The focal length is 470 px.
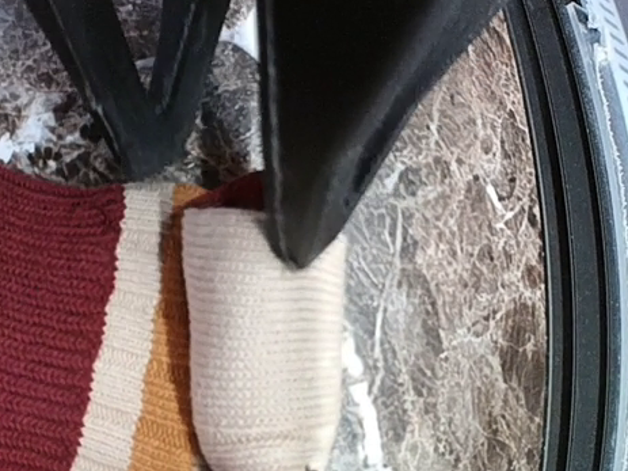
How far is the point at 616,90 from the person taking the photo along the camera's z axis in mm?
211

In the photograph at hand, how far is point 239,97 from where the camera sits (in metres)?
0.119

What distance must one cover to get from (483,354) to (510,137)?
8.1 cm

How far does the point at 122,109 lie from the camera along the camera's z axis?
0.081 meters

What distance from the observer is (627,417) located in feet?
0.567

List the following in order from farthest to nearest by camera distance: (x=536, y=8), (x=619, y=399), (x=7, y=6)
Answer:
(x=536, y=8) > (x=619, y=399) > (x=7, y=6)

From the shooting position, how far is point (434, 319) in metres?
0.135

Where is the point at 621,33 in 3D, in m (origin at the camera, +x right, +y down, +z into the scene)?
(0.199, -0.128, 0.235)

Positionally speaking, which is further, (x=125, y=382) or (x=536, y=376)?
(x=536, y=376)

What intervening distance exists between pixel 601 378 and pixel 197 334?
0.177 meters

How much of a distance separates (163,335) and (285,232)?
1.45 inches

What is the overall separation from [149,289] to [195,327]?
0.050 ft

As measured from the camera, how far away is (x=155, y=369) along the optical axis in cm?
8.8

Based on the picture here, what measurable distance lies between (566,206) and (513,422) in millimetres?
88

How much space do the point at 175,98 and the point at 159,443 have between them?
0.071 metres

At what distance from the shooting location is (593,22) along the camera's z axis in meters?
0.209

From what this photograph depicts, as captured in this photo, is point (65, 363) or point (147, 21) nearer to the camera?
point (65, 363)

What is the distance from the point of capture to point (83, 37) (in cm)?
6.6

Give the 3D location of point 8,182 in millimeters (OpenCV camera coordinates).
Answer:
(-64, -12, 83)

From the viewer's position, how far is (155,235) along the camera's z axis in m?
0.095

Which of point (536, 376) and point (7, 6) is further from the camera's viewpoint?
point (536, 376)

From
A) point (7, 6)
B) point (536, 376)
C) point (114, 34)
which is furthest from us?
point (536, 376)

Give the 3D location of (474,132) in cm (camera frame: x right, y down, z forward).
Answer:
(5.7, -3.6, 15.6)
